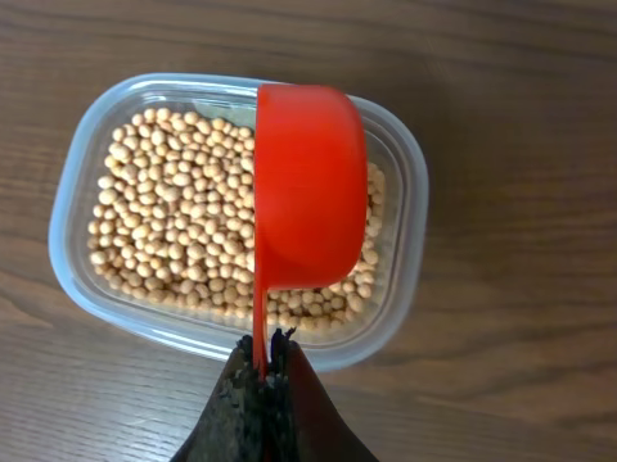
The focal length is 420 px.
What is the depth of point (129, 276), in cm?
19.8
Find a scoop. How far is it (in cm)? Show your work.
Position in the image: (311, 153)
Edge pixels: (256, 231), (363, 231)
Apparent size = 363 - 256 = 107 px
Actual size ≈ 2.9 cm
Distance from the camera = focal length * actual size / apparent size = 420 * 2.9 / 107 = 11.4 cm
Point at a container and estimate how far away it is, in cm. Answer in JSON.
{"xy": [214, 95], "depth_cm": 19.5}
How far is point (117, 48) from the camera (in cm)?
28.6
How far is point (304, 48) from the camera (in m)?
0.266
